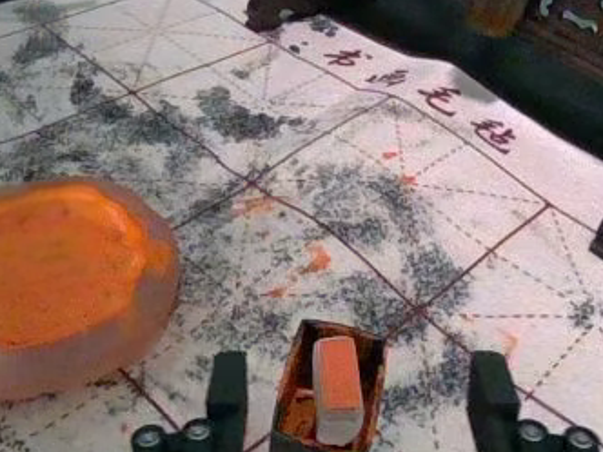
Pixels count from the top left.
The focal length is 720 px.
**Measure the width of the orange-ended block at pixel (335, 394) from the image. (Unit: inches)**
0.5in

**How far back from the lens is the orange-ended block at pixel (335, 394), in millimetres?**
167mm

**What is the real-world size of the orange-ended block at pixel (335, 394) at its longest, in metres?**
0.029m

